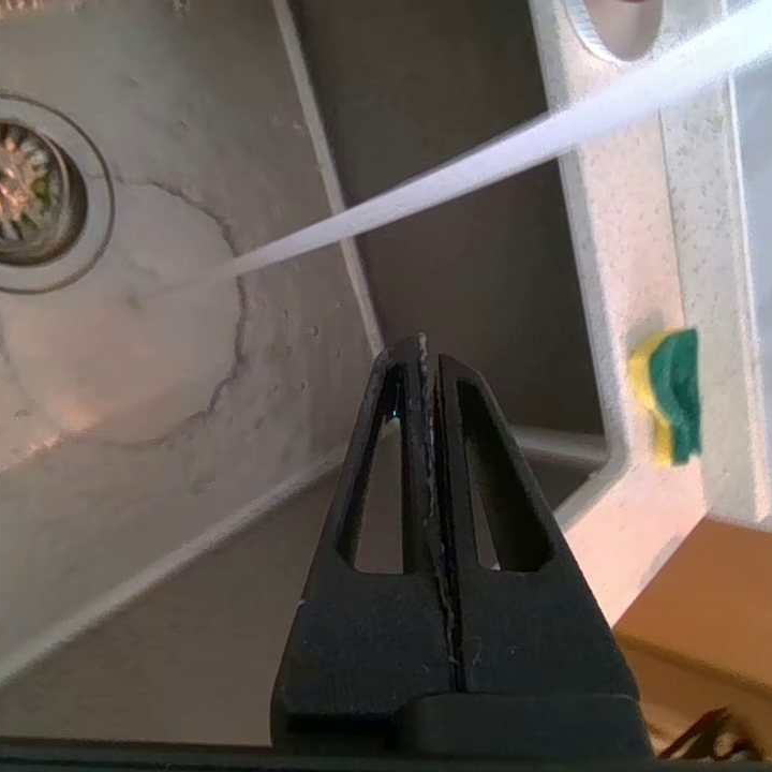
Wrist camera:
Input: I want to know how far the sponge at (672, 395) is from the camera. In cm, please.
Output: 48.8 cm
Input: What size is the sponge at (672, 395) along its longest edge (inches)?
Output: 3.9 in
